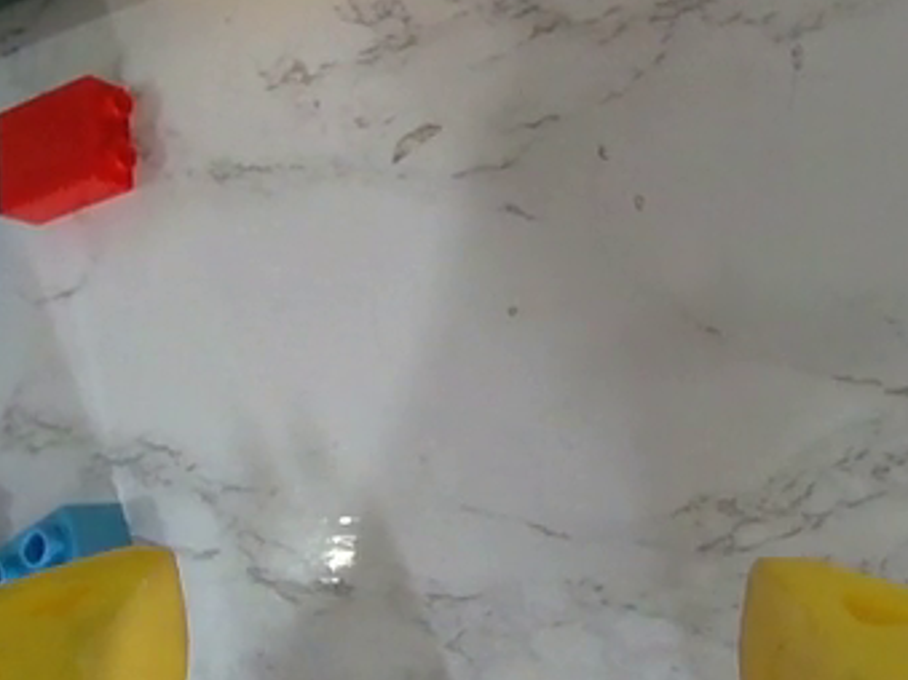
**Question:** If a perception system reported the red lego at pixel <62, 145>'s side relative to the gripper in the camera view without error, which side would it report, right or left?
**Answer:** left

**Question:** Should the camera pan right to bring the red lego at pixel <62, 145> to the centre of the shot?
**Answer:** no

